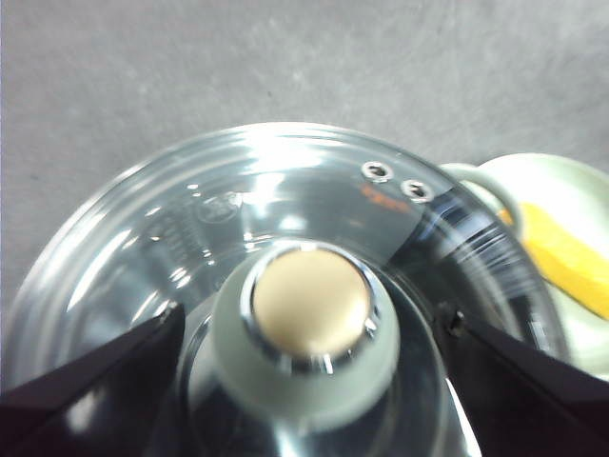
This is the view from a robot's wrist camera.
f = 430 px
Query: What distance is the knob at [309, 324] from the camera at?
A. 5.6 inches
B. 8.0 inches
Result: A
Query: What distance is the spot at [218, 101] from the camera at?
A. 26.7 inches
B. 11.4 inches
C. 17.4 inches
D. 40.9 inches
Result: C
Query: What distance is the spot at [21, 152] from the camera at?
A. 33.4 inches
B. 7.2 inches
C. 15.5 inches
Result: C
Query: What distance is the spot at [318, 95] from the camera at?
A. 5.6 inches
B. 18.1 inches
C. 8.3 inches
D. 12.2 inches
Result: B
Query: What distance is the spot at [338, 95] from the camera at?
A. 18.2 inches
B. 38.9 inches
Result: A
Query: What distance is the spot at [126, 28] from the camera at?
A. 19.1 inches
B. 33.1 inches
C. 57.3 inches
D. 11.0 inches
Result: A
